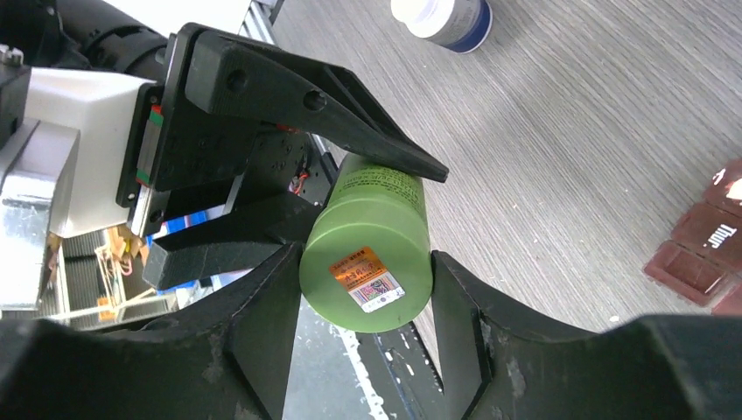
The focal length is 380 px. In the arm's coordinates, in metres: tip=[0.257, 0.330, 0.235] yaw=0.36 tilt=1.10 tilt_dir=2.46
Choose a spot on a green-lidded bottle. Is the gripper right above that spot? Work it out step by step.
Green-lidded bottle: at (364, 270)
Where the gripper would land: (365, 254)
Error right in the image ~ 0.011 m
Error up in the image ~ -0.004 m
Image right, in the arm's axes = (cos(yaw), sin(yaw)) = (cos(0.36), sin(0.36)) = (0.936, 0.352)
Image up, in the arm's axes = (-sin(yaw), cos(yaw)) = (-0.352, 0.936)
Move = error right * image right + error up * image up = 0.011 * (0.936, 0.352) + (-0.004) * (-0.352, 0.936) = (0.012, 0.000) m
Target = tip + move = (0.257, 0.330) + (0.012, 0.000) = (0.269, 0.330) m
Distance to move = sqrt(0.012**2 + 0.000**2) = 0.012 m
Lined up (within 0.02 m)? 0.012 < 0.02, so yes
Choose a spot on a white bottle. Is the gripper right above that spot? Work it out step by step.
White bottle: at (451, 22)
Where the gripper would land: (365, 254)
Error right in the image ~ -0.064 m (as if seen from straight overhead; perspective puts the point's pixel right of the landing spot)
Error up in the image ~ 0.168 m
Image right, in the arm's axes = (cos(yaw), sin(yaw)) = (cos(0.36), sin(0.36)) = (0.936, 0.352)
Image up, in the arm's axes = (-sin(yaw), cos(yaw)) = (-0.352, 0.936)
Move = error right * image right + error up * image up = -0.064 * (0.936, 0.352) + 0.168 * (-0.352, 0.936) = (-0.119, 0.135) m
Target = tip + move = (0.257, 0.330) + (-0.119, 0.135) = (0.138, 0.465) m
Distance to move = sqrt((-0.119)**2 + 0.135**2) = 0.180 m
Lined up (within 0.02 m)? 0.180 >= 0.02, so no
